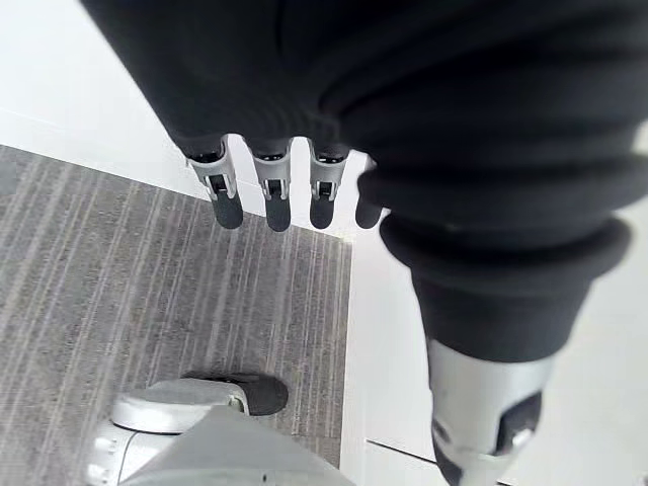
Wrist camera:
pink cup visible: No
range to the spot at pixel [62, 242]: 596 millimetres
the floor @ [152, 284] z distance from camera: 627 millimetres
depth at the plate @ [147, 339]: Not in frame
